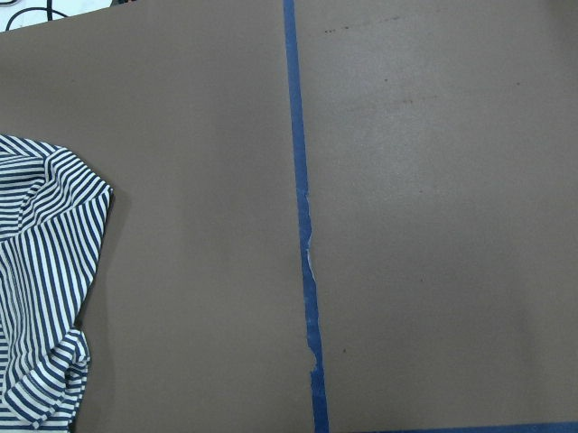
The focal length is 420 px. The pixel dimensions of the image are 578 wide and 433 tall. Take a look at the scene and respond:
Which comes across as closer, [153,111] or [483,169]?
[483,169]

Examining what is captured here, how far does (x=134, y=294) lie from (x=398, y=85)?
27.4 centimetres

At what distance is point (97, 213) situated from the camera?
35.6 centimetres

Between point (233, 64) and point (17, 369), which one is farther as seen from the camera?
point (233, 64)

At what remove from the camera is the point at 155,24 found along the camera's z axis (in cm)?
40.4

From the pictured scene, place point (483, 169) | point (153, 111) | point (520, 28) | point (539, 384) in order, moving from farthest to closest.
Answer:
point (153, 111)
point (520, 28)
point (483, 169)
point (539, 384)

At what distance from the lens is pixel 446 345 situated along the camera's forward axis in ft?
0.931

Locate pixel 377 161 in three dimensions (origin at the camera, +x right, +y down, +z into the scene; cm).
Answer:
(6.8, -4.2, 32.7)

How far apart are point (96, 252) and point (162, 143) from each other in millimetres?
108

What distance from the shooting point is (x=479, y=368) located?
277 millimetres

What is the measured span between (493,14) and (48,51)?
420 mm

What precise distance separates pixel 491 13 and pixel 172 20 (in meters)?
0.286

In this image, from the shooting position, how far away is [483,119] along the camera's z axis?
31.9 cm

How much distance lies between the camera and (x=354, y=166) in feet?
1.080

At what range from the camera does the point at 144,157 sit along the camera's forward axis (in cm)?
36.9

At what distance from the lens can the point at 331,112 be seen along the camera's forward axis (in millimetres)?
345

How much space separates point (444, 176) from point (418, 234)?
0.160 ft

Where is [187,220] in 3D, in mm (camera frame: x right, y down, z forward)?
(-85, 4, 345)

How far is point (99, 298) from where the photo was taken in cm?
34.5

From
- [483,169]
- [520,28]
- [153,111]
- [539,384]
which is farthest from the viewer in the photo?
[153,111]

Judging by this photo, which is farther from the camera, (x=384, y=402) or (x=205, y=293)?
(x=205, y=293)

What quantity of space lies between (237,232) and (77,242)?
0.141 m

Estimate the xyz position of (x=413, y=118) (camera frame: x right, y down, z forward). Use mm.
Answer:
(97, -76, 330)
